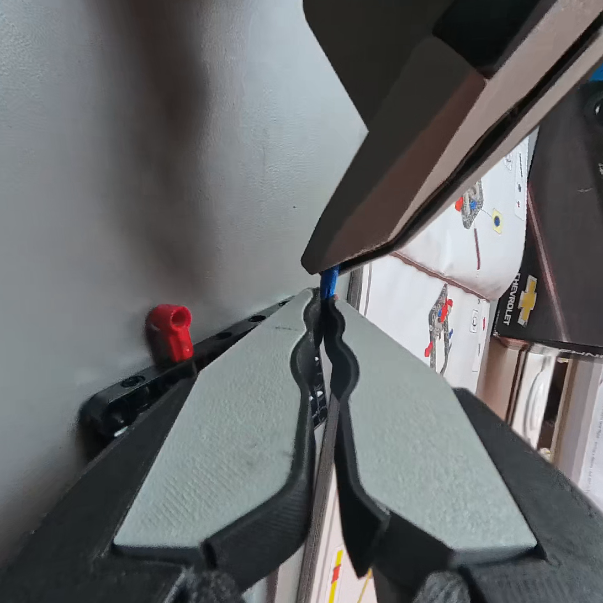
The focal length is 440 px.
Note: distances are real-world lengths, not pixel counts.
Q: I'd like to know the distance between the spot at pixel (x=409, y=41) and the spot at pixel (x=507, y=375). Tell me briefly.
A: ~15.9 in
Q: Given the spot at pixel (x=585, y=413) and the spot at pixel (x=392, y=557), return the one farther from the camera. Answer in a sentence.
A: The spot at pixel (x=585, y=413) is more distant.
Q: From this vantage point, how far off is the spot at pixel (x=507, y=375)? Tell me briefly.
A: Roughly 17.1 in from the viewpoint.
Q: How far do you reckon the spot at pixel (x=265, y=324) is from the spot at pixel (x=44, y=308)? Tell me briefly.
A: Roughly 2.0 in.
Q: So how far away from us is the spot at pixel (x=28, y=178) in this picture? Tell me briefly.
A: 4.1 in.
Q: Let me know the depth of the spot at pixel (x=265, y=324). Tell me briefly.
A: Around 4.6 in.
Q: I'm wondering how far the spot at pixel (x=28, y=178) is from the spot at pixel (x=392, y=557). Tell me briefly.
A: Roughly 4.2 in.
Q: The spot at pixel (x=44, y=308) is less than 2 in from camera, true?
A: No.
